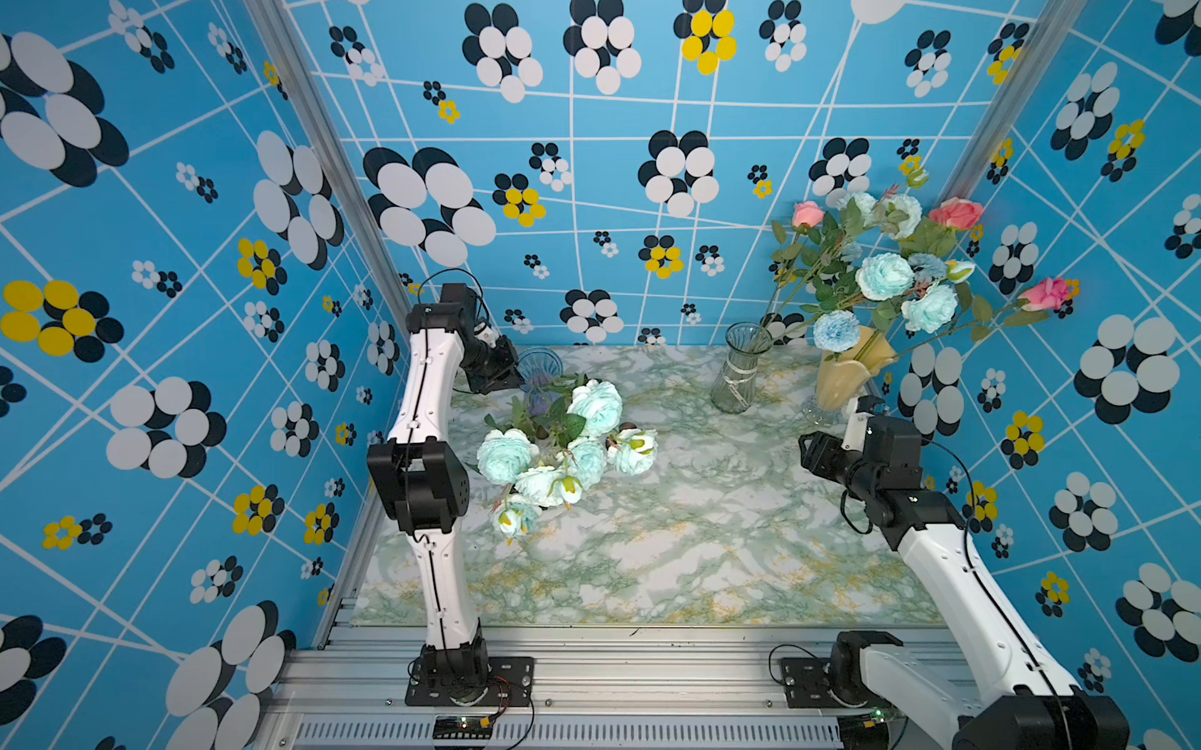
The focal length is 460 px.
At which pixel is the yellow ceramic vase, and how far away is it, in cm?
(841, 375), 94.1 cm
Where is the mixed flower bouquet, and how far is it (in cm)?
(862, 270), 70.3 cm
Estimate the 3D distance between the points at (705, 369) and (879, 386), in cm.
45.8
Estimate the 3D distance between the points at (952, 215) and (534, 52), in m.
0.810
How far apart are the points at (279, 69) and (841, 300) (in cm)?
98.7
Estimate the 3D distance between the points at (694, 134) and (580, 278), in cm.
39.5
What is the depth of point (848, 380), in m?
0.946
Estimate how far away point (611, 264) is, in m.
1.067
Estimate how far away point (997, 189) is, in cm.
83.2
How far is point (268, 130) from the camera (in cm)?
72.4
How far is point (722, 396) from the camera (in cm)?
109.6
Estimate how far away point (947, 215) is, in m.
0.877
